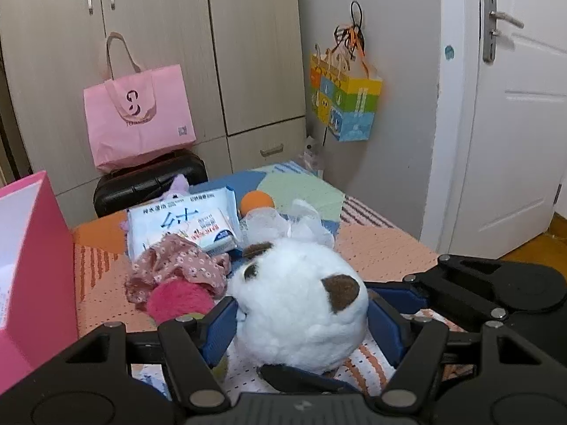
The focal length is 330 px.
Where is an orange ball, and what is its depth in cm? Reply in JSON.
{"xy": [256, 198], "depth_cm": 36.1}
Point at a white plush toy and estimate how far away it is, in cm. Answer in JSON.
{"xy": [303, 301], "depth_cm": 14.1}
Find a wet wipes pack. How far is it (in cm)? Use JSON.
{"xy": [210, 212], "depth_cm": 31.2}
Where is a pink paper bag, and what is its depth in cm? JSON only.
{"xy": [137, 116], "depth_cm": 81.8}
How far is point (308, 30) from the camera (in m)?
1.065
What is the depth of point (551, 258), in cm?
118.4
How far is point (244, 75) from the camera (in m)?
1.053
